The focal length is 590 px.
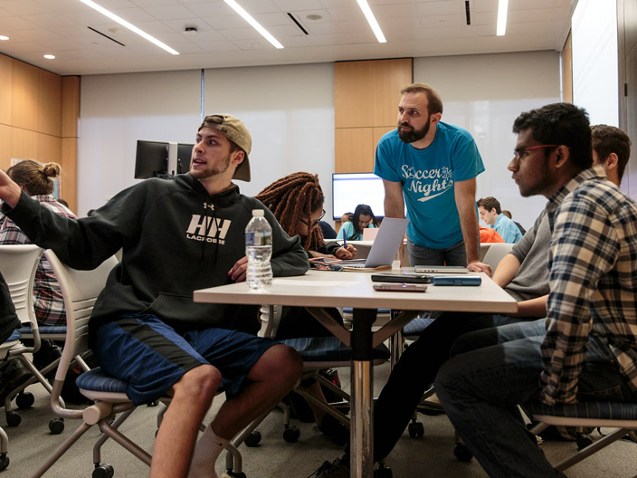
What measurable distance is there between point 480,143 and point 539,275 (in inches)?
271

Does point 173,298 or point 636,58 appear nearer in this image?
point 173,298

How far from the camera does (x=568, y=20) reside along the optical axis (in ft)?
23.4

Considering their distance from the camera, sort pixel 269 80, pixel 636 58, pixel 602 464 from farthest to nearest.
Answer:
pixel 269 80
pixel 636 58
pixel 602 464

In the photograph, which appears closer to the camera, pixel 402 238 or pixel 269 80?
pixel 402 238

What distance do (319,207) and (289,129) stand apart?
6518mm

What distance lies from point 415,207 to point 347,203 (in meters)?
5.86

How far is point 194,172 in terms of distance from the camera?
78.7 inches

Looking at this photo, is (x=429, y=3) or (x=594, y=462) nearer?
(x=594, y=462)

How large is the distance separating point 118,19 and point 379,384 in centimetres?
586

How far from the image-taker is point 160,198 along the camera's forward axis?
1922mm

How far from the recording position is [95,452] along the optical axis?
205 cm

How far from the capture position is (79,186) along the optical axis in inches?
390

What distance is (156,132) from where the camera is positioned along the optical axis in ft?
31.7

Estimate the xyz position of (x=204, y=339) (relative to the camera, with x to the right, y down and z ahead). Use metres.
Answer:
(-0.33, 0.29, 1.73)

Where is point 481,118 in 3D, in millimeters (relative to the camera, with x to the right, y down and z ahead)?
(2367, -1751, 8527)

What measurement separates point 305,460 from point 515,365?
3.93ft

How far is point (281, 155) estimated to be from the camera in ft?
30.3

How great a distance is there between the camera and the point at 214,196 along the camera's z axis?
2039mm

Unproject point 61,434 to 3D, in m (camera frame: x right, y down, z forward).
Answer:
(-1.11, 0.85, 2.60)

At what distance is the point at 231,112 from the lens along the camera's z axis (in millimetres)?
9351

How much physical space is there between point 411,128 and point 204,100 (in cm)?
731

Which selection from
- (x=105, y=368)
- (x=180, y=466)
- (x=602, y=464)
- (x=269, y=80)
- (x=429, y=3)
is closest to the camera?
(x=180, y=466)
